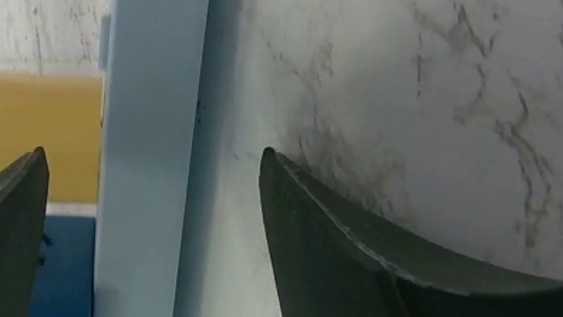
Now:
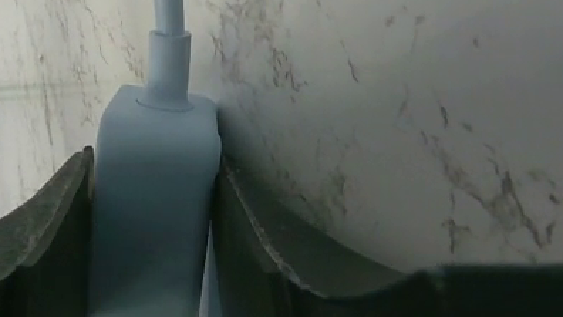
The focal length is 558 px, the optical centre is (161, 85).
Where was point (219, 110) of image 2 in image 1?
[218, 18]
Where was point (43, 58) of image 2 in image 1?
[37, 10]
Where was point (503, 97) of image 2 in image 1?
out of view
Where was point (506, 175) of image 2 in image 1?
[462, 8]
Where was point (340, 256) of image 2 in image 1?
on the gripper
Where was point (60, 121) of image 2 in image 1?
[54, 66]
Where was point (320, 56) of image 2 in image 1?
out of view
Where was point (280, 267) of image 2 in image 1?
on the gripper
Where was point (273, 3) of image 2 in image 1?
out of view
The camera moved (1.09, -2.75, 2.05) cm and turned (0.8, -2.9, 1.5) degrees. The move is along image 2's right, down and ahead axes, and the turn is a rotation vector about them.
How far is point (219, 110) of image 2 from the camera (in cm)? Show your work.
Same point in image 1: (218, 18)
Lens distortion: small
Corrected for the turn = (218, 18) rotated by (-0.8, 2.9, -1.5) degrees = (245, 24)
Disparity in y = 24 - 110 = -86 px
Pixels from centre = 24 - 85 = -61 px
Depth = (focal length × move down - pixels from centre × move ahead) / disparity = (558 × (-2.75) - (-61) × 2.05) / (-86) = (-1534.5 - (-125.05)) / (-86) = -1409.45 / (-86) = 16.4 cm
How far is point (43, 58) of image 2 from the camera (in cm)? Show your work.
Same point in image 1: (37, 10)
Lens distortion: small
Corrected for the turn = (37, 10) rotated by (-0.8, 2.9, -1.5) degrees = (65, 21)
Disparity in y = 21 - 58 = -37 px
Pixels from centre = 21 - 85 = -64 px
Depth = (focal length × move down - pixels from centre × move ahead) / disparity = (558 × (-2.75) - (-64) × 2.05) / (-37) = (-1534.5 - (-131.2)) / (-37) = -1403.3 / (-37) = 37.9 cm
